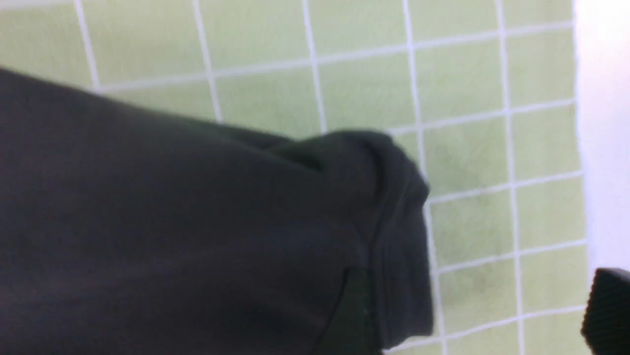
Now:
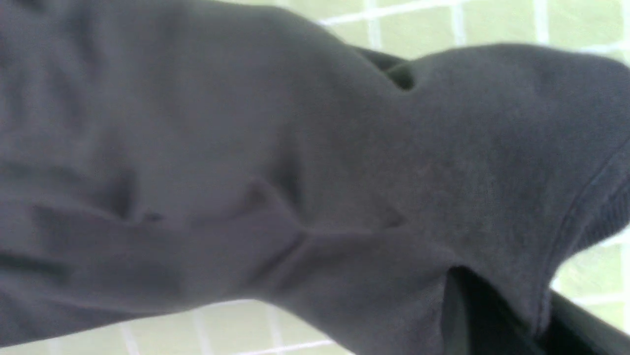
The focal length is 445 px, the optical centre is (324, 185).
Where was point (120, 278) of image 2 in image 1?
out of view
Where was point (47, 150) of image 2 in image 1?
out of view
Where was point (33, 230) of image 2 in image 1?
out of view
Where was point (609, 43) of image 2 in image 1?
[497, 254]
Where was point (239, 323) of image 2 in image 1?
out of view
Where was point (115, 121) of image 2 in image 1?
out of view
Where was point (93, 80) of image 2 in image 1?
out of view
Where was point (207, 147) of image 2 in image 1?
out of view
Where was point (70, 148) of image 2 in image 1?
out of view
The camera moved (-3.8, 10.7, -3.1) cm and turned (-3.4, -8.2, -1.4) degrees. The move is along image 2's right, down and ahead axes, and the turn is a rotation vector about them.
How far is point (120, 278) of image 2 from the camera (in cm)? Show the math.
Same point in image 1: out of view, so can't triangulate
Depth by eye ≈ 26.9 cm
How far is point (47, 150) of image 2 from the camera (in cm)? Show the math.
Same point in image 1: out of view, so can't triangulate
Depth by eye ≈ 24.8 cm
